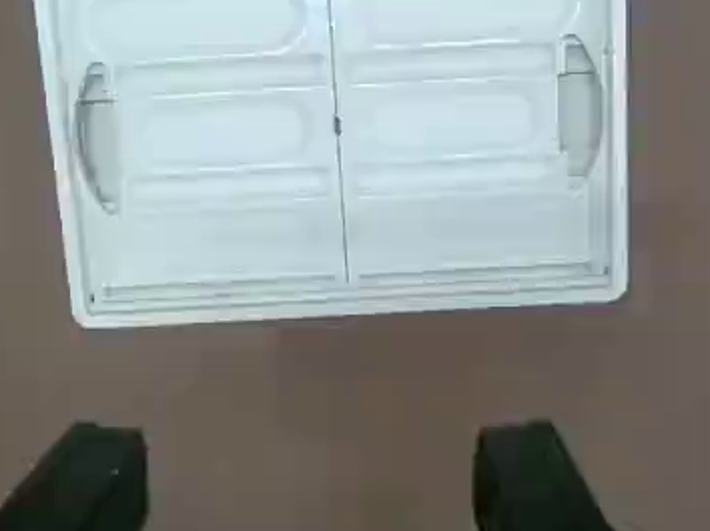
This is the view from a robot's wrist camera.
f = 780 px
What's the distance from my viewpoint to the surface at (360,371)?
0.63 metres
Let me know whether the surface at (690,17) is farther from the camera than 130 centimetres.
no
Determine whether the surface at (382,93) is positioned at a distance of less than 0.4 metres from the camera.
no
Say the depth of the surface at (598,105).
0.56 metres
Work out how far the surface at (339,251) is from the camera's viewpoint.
0.59 metres
